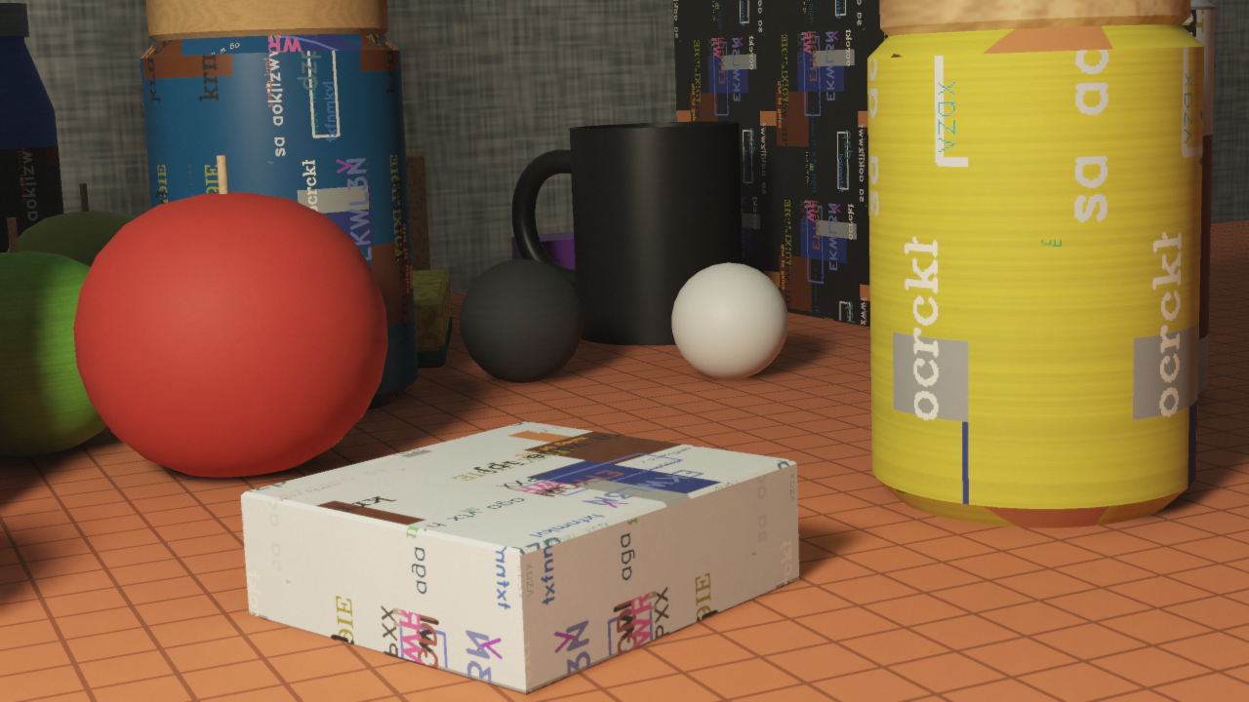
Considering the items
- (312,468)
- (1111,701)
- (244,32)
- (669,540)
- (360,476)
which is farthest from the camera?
(244,32)

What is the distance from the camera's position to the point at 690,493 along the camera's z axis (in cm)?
32.4

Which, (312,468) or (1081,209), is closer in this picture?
(1081,209)

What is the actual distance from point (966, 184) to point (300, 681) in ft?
0.583

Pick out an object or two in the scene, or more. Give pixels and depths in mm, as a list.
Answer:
- jar [1035,257]: 372 mm
- box [521,549]: 290 mm

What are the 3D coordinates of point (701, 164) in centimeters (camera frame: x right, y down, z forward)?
(2.9, -7.2, 65.9)

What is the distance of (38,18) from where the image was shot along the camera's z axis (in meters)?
1.041

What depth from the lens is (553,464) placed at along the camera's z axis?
0.352 metres

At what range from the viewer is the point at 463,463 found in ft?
1.167

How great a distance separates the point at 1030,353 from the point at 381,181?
24.3 cm

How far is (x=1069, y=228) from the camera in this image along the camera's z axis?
0.370m

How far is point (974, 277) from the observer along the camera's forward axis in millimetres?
378

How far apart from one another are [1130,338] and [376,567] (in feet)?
0.570

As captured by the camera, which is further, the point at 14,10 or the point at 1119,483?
the point at 14,10

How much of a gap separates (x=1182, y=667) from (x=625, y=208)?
1.285ft

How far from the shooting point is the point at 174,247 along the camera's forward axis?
0.434 m

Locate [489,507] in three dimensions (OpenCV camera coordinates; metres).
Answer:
(-0.025, 0.029, 0.319)

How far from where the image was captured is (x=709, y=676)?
11.81 inches
